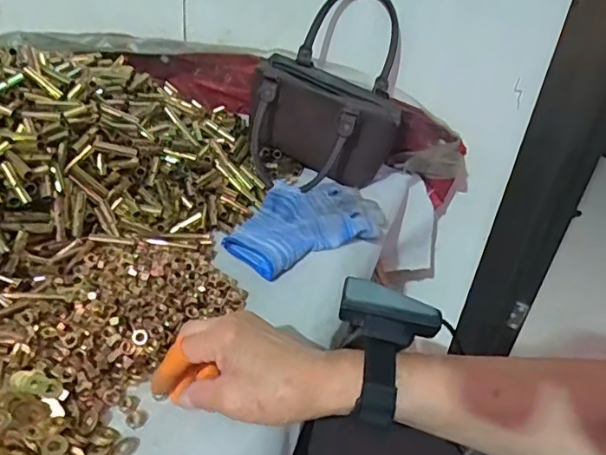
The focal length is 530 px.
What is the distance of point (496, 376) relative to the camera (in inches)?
13.92

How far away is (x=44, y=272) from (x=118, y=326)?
0.355 ft

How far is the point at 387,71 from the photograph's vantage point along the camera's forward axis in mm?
660

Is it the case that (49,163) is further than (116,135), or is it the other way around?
(116,135)

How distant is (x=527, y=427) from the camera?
13.38 inches

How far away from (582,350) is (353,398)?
1113 millimetres

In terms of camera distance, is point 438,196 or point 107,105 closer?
point 107,105

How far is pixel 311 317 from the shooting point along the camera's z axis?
51.6 cm

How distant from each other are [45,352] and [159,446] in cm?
11.8

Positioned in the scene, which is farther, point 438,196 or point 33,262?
point 438,196

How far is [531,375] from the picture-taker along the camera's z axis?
1.154 feet

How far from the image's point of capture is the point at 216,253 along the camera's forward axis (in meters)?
0.56

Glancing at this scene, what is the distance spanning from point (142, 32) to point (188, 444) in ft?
2.10

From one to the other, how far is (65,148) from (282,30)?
1.115 ft

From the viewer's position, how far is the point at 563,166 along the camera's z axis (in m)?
0.80

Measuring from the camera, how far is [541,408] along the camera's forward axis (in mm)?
337

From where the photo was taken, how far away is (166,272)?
1.642 feet

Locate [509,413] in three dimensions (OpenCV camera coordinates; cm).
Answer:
(13.2, 11.9, 34.1)

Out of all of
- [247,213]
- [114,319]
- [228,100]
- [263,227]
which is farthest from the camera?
[228,100]

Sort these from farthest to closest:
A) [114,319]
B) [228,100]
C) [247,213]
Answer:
[228,100] > [247,213] > [114,319]

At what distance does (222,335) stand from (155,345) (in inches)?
4.23

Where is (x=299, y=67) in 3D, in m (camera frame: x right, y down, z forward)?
(-0.004, -0.207, 0.689)

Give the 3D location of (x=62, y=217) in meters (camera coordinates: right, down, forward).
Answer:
(-0.233, -0.010, 0.518)
